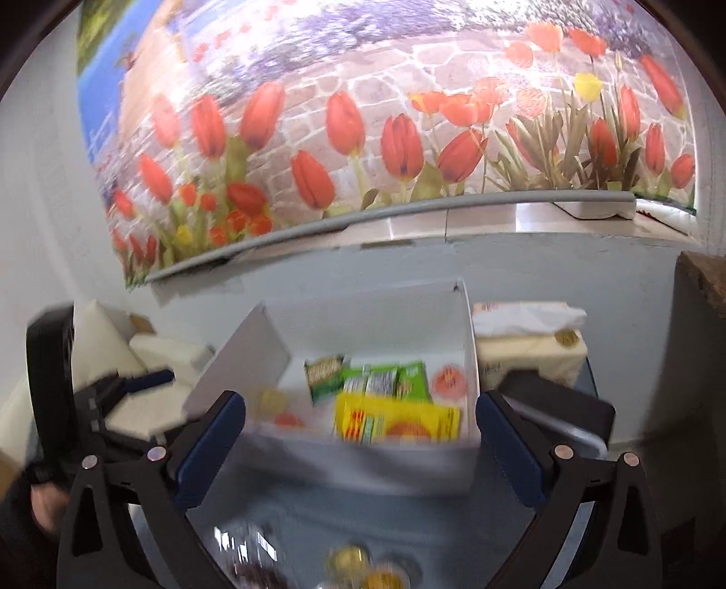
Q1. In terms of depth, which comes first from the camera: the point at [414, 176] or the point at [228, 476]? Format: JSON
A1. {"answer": "point at [228, 476]"}

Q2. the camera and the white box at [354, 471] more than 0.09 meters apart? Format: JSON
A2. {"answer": true}

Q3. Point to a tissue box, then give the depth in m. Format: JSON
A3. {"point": [527, 354], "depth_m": 0.244}

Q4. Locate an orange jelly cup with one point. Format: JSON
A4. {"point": [449, 383]}

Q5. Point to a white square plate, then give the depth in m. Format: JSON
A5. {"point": null, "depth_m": null}

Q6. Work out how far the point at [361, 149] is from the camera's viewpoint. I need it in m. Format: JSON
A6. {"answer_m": 0.346}

